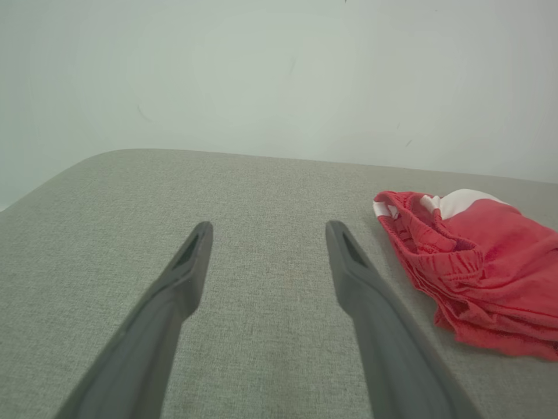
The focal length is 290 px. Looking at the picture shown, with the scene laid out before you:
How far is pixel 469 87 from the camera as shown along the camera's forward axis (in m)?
0.582

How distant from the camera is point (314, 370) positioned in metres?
0.179

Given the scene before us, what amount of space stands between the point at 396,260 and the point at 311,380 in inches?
5.47

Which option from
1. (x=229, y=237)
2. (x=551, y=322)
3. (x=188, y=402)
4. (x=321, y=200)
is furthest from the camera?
(x=321, y=200)

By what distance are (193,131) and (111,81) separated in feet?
0.652

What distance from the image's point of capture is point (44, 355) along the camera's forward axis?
0.170 m

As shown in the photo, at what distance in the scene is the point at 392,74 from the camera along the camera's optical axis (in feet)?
1.887

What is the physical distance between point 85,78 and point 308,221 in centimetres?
60.2

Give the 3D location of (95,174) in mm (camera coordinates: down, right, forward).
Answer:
(-51, -267, 395)

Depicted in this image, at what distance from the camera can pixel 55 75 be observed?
0.579 m

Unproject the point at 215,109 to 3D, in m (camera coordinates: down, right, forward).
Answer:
(-0.215, -0.136, 0.612)

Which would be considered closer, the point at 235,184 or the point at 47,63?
the point at 235,184

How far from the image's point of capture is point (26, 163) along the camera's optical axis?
67.2cm

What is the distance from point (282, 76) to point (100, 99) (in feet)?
1.314

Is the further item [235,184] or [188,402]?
[235,184]

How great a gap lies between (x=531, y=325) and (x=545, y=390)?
4.3cm

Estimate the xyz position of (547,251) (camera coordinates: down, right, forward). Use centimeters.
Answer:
(3.4, 22.0, 22.8)

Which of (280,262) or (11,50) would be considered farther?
(11,50)

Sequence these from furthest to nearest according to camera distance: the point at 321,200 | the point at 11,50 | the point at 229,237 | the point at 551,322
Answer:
the point at 11,50 → the point at 321,200 → the point at 229,237 → the point at 551,322

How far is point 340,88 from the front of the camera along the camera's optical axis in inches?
23.21

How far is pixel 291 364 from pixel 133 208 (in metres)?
0.241

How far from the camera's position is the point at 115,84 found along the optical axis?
58.9 cm

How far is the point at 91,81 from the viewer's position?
1.919 ft
